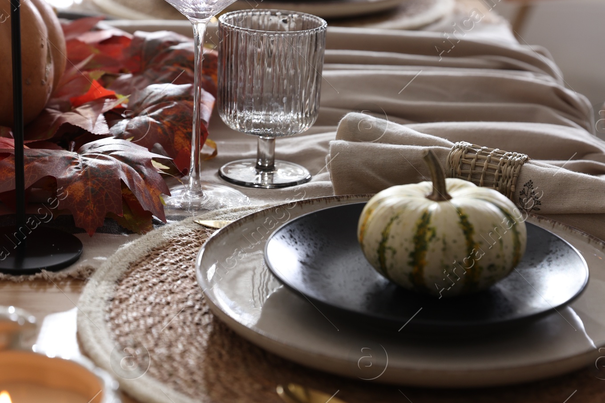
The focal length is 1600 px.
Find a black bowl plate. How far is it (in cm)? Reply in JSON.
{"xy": [379, 300], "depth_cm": 89.2}
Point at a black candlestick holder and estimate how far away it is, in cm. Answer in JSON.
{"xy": [28, 230], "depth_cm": 104.9}
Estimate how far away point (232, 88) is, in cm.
113.3
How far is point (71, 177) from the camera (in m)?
1.051
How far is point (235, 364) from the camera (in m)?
0.886
